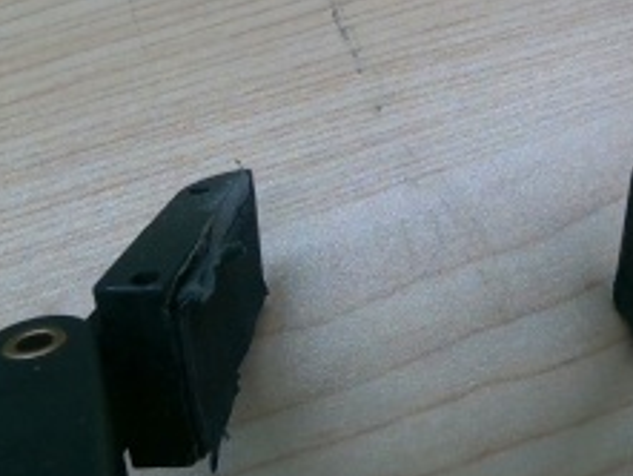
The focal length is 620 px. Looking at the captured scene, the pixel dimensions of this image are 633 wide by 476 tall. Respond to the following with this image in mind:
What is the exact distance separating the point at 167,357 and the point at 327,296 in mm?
46

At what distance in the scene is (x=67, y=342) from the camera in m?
0.072

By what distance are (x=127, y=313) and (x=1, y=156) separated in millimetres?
82

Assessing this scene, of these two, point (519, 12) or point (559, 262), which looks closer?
point (559, 262)

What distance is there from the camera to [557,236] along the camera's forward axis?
11.5 cm

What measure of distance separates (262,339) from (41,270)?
0.146ft

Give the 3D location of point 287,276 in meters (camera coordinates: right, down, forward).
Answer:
(-0.005, 0.007, 0.118)

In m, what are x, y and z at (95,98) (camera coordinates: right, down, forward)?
(-0.047, -0.030, 0.141)

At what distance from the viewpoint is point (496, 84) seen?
13.2 cm

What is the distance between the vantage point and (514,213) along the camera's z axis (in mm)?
118

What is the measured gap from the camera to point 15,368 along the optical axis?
69 mm

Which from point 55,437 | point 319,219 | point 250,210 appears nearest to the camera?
point 55,437

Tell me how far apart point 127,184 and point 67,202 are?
0.012 m

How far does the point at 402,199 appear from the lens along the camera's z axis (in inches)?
4.81

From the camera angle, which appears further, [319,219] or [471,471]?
[319,219]

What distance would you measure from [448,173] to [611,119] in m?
0.038

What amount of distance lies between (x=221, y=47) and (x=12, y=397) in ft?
0.322

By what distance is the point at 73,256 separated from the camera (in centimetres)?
12.5

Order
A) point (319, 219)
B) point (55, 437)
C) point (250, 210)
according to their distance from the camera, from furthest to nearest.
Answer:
1. point (319, 219)
2. point (250, 210)
3. point (55, 437)

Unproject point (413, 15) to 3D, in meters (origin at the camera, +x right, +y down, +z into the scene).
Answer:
(0.023, -0.052, 0.143)

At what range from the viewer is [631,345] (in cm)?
10.4

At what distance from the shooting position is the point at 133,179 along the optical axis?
131 millimetres

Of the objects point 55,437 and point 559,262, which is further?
point 559,262
